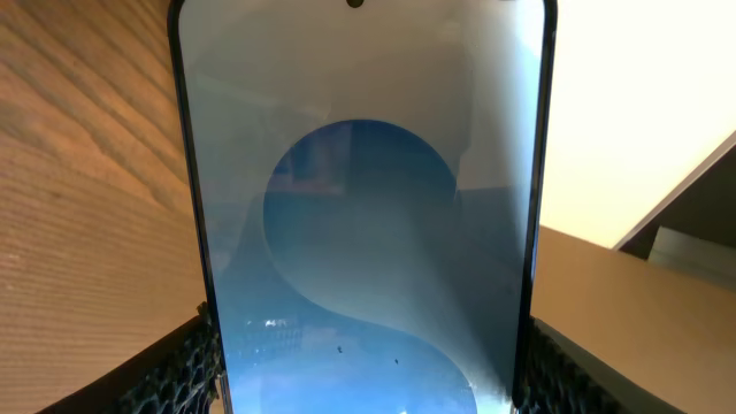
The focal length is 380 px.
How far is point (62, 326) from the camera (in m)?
0.22
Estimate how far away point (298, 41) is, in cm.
6.9
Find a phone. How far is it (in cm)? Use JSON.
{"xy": [363, 105], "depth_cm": 7.2}
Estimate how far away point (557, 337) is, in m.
0.08
